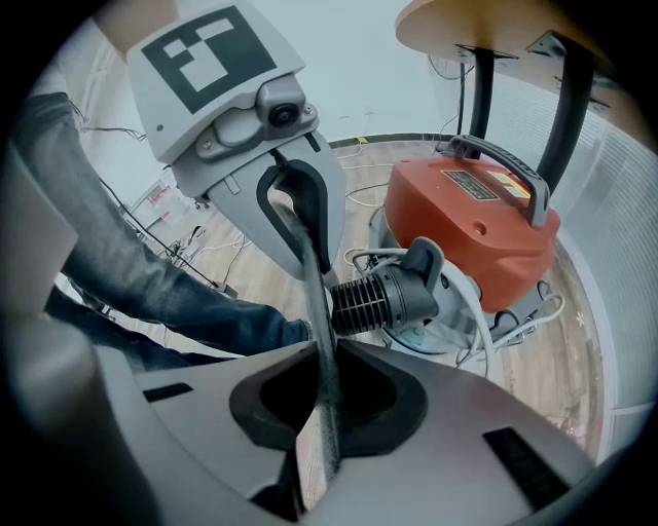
Q1. What's the camera depth reading for the orange vacuum cleaner at (x=473, y=222) in cm?
A1. 9.2 cm

Q2. point (x=434, y=160) further from lens than point (x=319, y=150)
Write 1 for yes and 0 for no.
A2. 1

Q3. How far is point (x=247, y=255) from me, looking through this camera in cm?
A3. 78.8 cm

Q4. Camera-wise, point (x=435, y=293) or point (x=359, y=125), which is closer?
A4. point (x=435, y=293)

Q5. How far is point (x=403, y=311) from where the picture was taken in cm?
A5. 12.1 cm

Q6. Estimate depth: point (x=330, y=190). Answer in cm.
A6. 11.6 cm

Q7. Not the pixel distance, the real one: how far is the orange vacuum cleaner at (x=473, y=222) from point (x=434, y=160) in cm?
A7. 11.2 cm

Q8. In three-dimensional space, how far apart are point (x=247, y=255) and point (x=403, y=311) in cm?
A8. 85.3 cm

